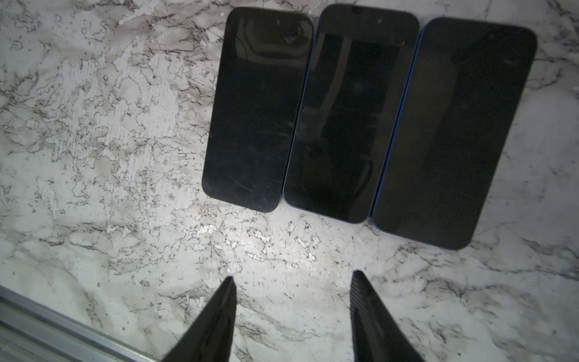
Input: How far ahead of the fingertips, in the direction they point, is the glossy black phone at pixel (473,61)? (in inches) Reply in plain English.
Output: Looking down the gripper's axis, the fingertips are behind the glossy black phone at pixel (473,61) by 3.6 in.
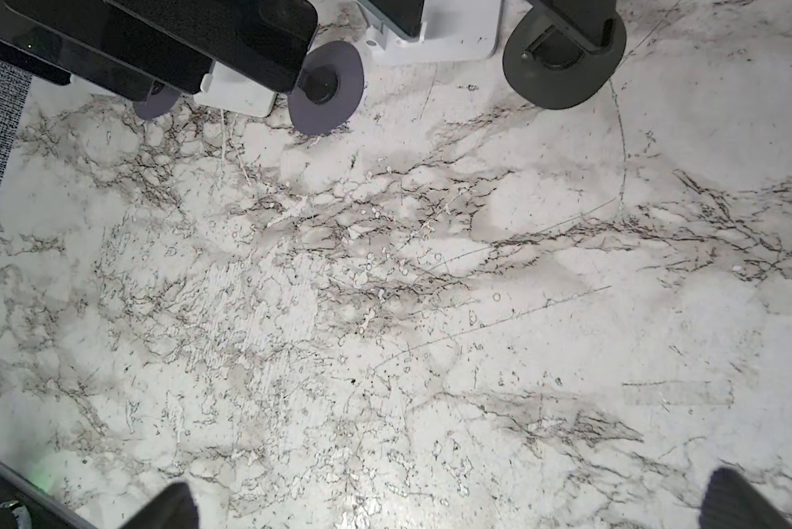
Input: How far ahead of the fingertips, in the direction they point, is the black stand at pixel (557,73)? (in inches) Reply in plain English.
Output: Looking down the gripper's axis, the fingertips are behind the black stand at pixel (557,73) by 11.7 in.
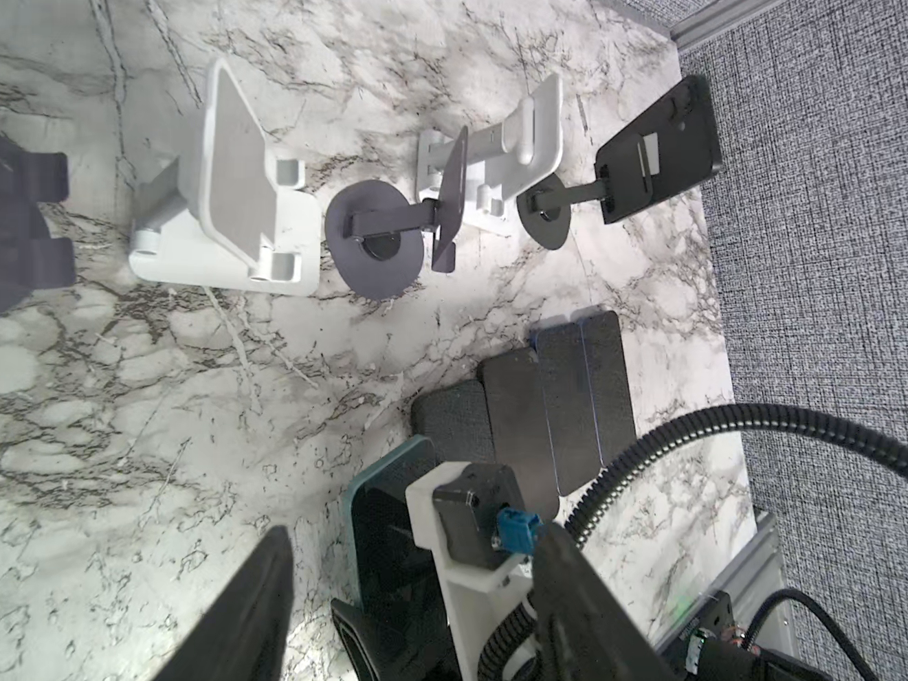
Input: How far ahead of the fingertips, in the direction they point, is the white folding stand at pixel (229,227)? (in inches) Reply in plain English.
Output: Looking down the gripper's axis, the fingertips are behind the white folding stand at pixel (229,227) by 4.5 in.
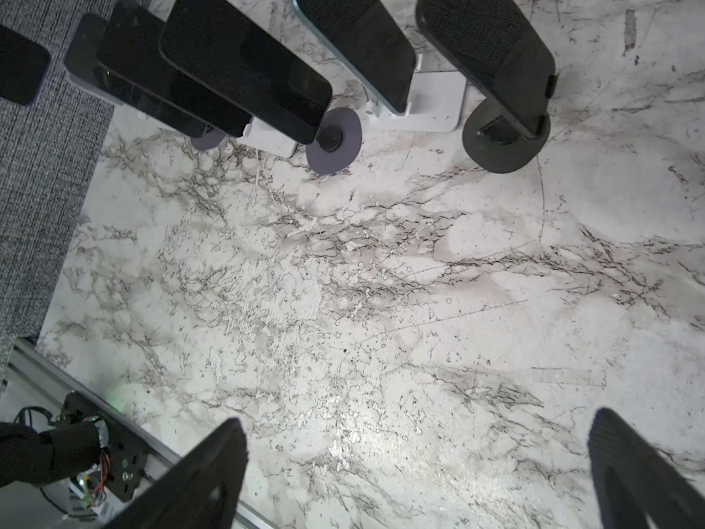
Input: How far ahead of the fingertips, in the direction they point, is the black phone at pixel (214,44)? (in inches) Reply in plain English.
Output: Looking down the gripper's axis, the fingertips are behind the black phone at pixel (214,44) by 11.0 in.
